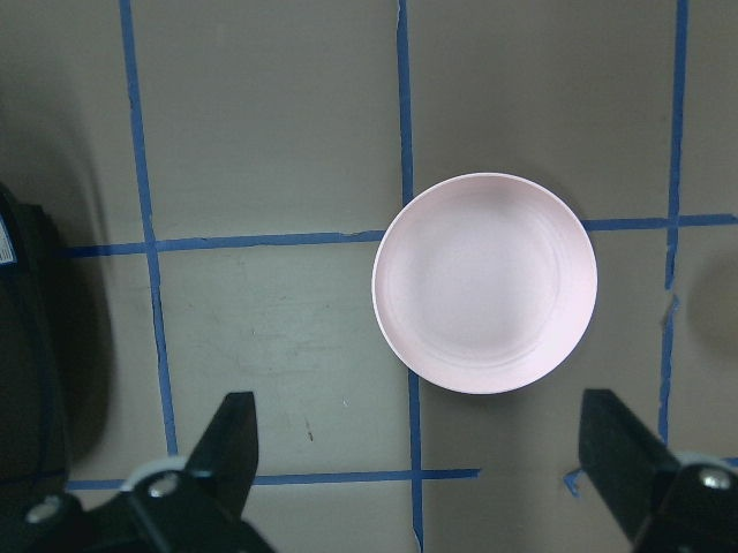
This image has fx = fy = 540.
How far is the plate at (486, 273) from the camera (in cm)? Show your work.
True span ≈ 19.8 cm
Edge pixels: (373, 283), (596, 283)
Span in pixels = 596 - 373 = 223 px
Depth = focal length * true span / span in pixels = 540 * 19.8 / 223 = 47.9 cm
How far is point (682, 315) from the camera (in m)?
0.504
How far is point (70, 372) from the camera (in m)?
0.520
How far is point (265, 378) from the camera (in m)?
0.519
